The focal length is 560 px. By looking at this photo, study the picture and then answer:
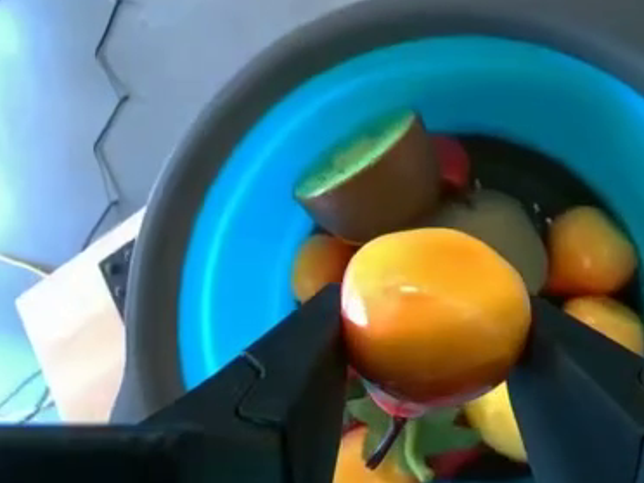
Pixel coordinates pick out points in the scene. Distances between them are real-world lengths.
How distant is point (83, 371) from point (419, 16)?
417 millimetres

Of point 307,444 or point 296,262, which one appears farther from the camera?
point 296,262

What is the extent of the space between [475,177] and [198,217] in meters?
0.103

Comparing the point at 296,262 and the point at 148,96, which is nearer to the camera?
the point at 296,262

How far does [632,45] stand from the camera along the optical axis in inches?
5.40

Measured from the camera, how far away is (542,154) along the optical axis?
19.9 centimetres

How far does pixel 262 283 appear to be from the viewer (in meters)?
0.225

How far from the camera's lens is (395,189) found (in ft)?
0.576

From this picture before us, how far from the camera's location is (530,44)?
158 millimetres

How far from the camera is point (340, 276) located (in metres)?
0.216

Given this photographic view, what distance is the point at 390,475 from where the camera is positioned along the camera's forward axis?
18.7cm

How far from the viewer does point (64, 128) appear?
1623 millimetres

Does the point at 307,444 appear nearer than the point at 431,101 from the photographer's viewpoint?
Yes

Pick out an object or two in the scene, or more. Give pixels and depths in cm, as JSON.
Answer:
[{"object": "orange fruit", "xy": [435, 310], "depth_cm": 7.8}]

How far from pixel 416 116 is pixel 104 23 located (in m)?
1.636

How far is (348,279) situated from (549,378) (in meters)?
0.033

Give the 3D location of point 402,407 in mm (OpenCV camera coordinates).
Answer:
(13, 27, 92)

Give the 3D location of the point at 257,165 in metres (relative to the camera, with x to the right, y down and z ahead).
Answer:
(-0.023, -0.027, 0.203)
